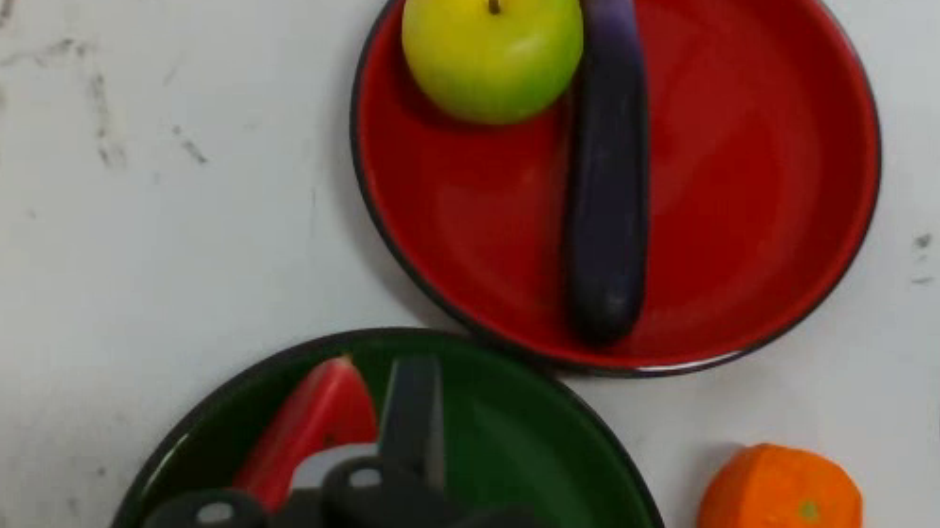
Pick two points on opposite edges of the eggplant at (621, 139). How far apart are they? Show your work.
Real size ≈ 3.3 cm
Opposite edges: (572, 139), (648, 139)
Size in the image = 648 - 572 = 76 px
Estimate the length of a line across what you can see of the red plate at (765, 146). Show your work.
Real size ≈ 24.0 cm
Opposite edges: (352, 137), (878, 137)
Size in the image = 878 - 352 = 526 px
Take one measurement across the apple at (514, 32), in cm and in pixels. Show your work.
Real size ≈ 8.0 cm
Opposite edges: (402, 32), (582, 32)
Size in the image = 582 - 402 = 180 px
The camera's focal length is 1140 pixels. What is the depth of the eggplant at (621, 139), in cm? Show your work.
Distance = focal length · real size / size in the image = 1140 · 3.3 / 76 = 49.5 cm
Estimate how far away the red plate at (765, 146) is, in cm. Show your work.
Distance = focal length · real size / size in the image = 1140 · 24.0 / 526 = 52.0 cm
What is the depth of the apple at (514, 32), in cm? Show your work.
Distance = focal length · real size / size in the image = 1140 · 8.0 / 180 = 50.7 cm
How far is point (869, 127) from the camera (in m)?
0.53
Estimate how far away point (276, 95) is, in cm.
54.2
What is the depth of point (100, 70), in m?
0.54
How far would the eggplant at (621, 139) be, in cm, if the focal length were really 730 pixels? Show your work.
Distance = focal length · real size / size in the image = 730 · 3.3 / 76 = 31.7 cm
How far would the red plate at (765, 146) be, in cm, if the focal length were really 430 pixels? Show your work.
Distance = focal length · real size / size in the image = 430 · 24.0 / 526 = 19.6 cm
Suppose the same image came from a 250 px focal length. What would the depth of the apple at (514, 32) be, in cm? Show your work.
Distance = focal length · real size / size in the image = 250 · 8.0 / 180 = 11.1 cm
